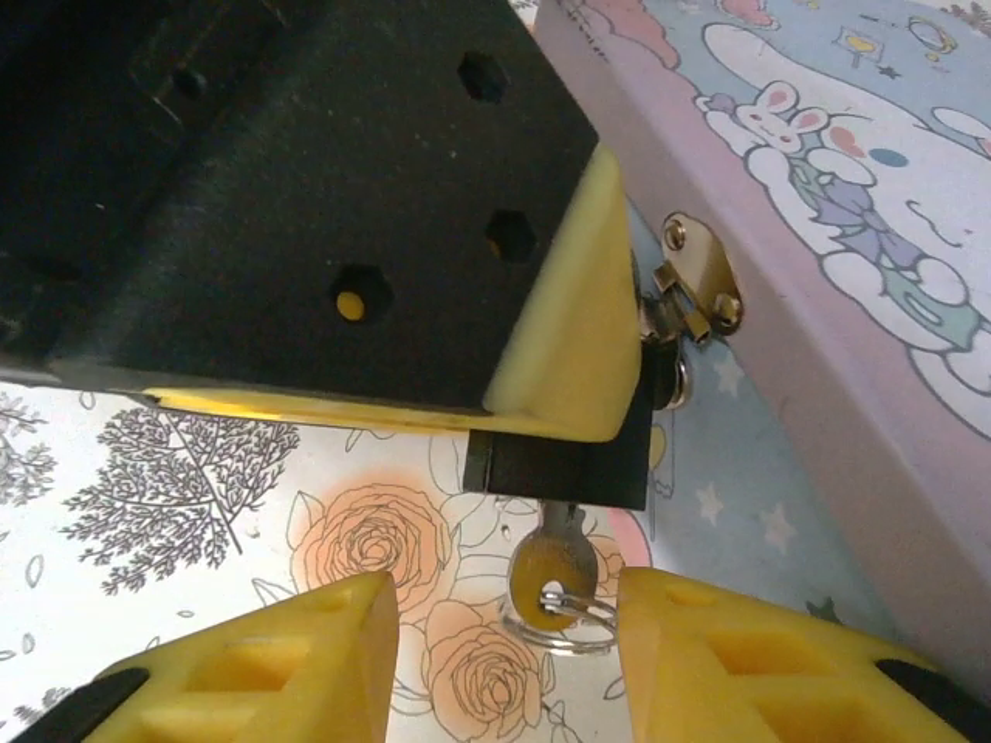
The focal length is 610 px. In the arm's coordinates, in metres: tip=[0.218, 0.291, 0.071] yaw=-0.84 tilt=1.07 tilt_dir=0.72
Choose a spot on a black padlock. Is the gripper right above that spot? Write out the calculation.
Black padlock: pixel (556, 465)
Going straight down, the gripper lands at: (503, 671)
Gap right in the image ≈ 0.007 m
Gap up in the image ≈ 0.015 m
Image right, in the arm's axes = (cos(yaw), sin(yaw)) = (cos(-0.84), sin(-0.84)) = (0.667, -0.745)
Image up, in the arm's axes = (-sin(yaw), cos(yaw)) = (0.745, 0.667)
Move = gap right × image right + gap up × image up = 0.007 × (0.667, -0.745) + 0.015 × (0.745, 0.667) = (0.016, 0.005) m
Target = tip + move = (0.218, 0.291) + (0.016, 0.005) = (0.234, 0.296) m
Length of the move = √(0.016² + 0.005²) = 0.017 m
Lined up (within 0.02 m)? 0.017 < 0.02, so yes
